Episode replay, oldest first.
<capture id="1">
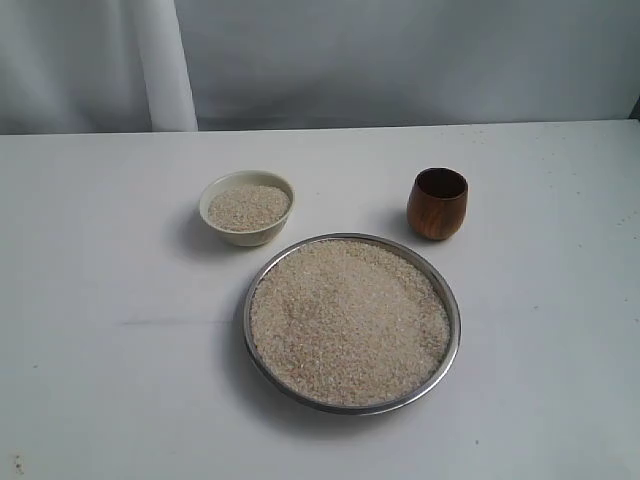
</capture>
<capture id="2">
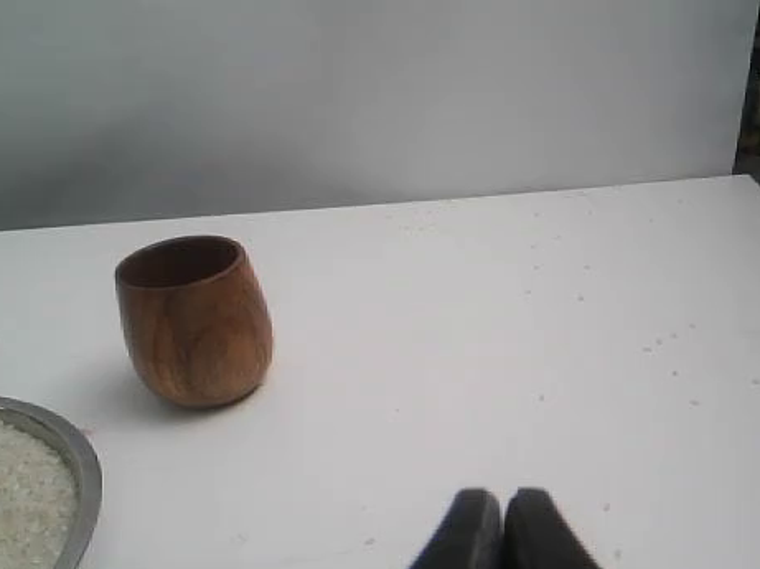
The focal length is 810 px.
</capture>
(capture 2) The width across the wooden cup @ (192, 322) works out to 7.3cm.
